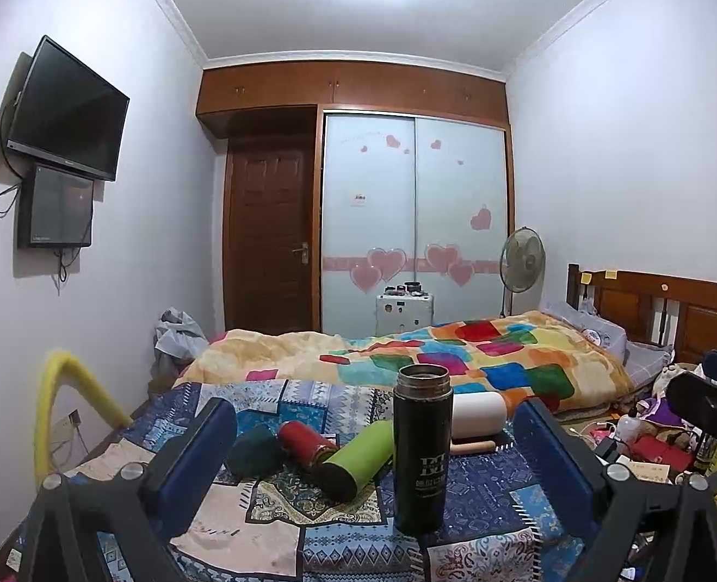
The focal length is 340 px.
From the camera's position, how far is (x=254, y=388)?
80.9cm

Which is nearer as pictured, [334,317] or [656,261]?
[656,261]

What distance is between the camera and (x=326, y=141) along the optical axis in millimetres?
2317

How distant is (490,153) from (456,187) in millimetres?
437

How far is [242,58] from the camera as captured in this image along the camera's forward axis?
210.6 centimetres

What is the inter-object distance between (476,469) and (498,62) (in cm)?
287.0

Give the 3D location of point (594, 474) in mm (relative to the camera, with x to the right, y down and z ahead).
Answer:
(61, 47, 61)

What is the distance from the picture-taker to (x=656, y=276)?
103.0 centimetres

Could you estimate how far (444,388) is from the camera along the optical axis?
0.310m

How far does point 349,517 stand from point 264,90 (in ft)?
8.869

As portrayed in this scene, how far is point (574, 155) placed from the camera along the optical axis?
5.213 feet

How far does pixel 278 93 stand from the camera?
2201 millimetres

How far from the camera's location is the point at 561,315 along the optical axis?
138.9 cm

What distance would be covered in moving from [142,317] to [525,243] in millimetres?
2374

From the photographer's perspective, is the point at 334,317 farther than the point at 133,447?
Yes

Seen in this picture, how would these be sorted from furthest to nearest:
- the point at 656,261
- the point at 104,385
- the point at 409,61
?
the point at 409,61
the point at 104,385
the point at 656,261

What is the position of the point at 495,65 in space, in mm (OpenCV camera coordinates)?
(1103, -1897, 2142)
